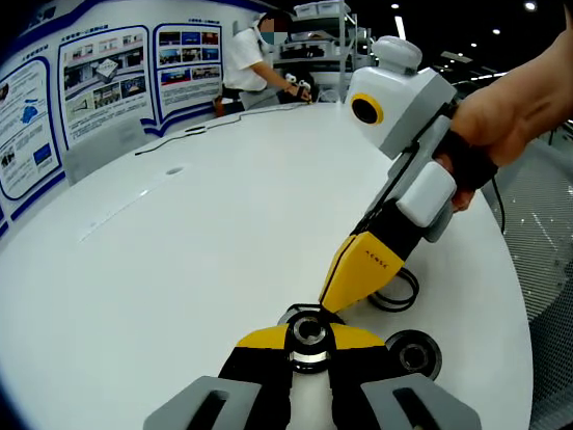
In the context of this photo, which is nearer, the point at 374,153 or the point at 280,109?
the point at 374,153

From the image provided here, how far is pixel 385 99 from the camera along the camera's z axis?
12.1 centimetres

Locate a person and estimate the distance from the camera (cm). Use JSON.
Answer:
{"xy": [249, 59], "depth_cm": 115.1}

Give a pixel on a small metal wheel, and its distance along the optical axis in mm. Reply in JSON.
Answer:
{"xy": [308, 330], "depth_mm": 122}

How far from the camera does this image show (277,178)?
1.139 ft

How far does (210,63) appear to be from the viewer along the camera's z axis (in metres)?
2.02

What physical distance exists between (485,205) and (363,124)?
0.28m

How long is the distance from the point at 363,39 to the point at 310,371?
12.214ft

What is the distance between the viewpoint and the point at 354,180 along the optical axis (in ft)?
1.07

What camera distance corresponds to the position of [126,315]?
0.475 ft

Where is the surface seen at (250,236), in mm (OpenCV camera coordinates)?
(-38, 22, 229)

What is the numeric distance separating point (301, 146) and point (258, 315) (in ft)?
1.36

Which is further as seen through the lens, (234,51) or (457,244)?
(234,51)

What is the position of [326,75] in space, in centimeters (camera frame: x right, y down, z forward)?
(42.6, -163.0, 215.8)

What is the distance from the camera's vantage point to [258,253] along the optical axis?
0.673ft

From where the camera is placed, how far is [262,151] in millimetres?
480

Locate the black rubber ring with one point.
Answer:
(293, 312)

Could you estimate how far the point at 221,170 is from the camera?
397 mm

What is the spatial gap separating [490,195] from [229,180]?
18.64 inches

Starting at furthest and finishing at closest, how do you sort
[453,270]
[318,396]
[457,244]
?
[457,244], [453,270], [318,396]
